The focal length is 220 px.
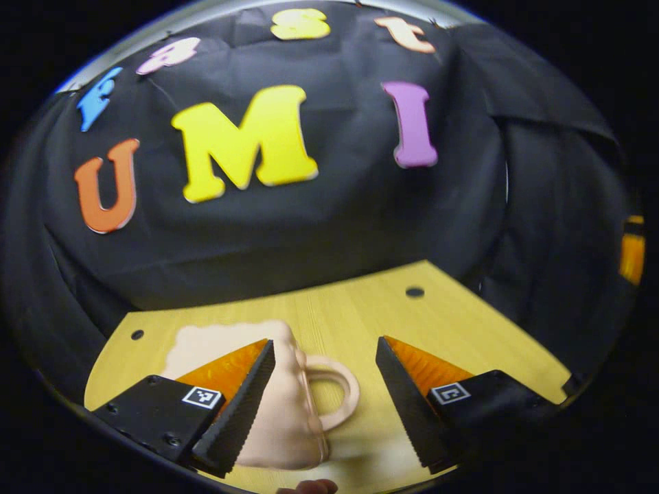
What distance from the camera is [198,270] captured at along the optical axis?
505 mm

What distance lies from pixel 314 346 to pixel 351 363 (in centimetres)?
8.7

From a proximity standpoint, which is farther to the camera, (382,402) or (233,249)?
(233,249)

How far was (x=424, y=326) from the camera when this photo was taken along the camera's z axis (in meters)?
0.39

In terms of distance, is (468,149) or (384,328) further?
(468,149)

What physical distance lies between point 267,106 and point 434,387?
0.59 meters

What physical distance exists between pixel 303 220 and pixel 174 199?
33.6cm

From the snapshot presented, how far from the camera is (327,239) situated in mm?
554

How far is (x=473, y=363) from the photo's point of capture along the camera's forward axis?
0.27m

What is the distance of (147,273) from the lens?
465mm

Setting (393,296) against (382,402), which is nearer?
(382,402)

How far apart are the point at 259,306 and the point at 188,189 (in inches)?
15.27

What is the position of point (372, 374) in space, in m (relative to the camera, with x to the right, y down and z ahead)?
(0.074, 0.248, 0.307)

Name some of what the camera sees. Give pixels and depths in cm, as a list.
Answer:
- looped handle (339,391): 27.4 cm

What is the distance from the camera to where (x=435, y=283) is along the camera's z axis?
0.53 m

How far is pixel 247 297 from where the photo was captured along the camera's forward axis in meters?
0.57

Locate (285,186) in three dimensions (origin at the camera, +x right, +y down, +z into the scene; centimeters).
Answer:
(-10.2, -16.0, 48.0)

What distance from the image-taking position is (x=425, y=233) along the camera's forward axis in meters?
0.62
